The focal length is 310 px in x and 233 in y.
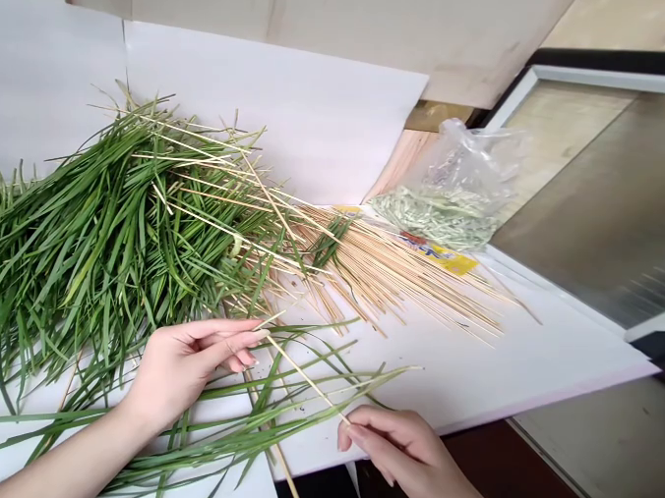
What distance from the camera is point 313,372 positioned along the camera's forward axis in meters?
0.353

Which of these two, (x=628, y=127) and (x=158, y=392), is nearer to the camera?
(x=158, y=392)

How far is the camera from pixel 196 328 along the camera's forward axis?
9.59 inches

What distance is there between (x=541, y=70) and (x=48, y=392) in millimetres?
934

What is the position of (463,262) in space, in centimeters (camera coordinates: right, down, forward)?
(23.4, 3.3, 66.5)

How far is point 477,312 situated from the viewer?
1.783 feet

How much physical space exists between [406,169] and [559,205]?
0.311m

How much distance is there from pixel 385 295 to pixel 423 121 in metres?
0.508

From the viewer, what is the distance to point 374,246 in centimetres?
61.9

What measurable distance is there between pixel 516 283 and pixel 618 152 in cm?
33.8

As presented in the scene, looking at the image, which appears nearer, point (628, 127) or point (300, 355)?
point (300, 355)

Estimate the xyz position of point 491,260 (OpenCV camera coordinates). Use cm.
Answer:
(30.6, 3.0, 72.2)

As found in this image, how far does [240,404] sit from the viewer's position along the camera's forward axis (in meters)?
0.288

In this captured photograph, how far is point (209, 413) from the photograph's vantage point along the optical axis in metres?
0.270

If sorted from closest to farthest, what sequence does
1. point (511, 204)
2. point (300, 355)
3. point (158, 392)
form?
point (158, 392), point (300, 355), point (511, 204)

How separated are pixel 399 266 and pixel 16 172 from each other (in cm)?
63.1

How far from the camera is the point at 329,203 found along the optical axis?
77.2 cm

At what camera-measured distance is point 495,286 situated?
62.4 cm

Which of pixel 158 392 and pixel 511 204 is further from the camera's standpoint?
pixel 511 204

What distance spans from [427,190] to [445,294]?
28.8 cm

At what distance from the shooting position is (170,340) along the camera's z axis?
0.230 m

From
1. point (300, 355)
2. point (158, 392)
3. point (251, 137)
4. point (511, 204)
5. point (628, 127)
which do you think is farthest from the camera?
point (511, 204)

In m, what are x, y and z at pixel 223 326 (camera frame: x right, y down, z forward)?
(-0.095, 0.088, 0.257)
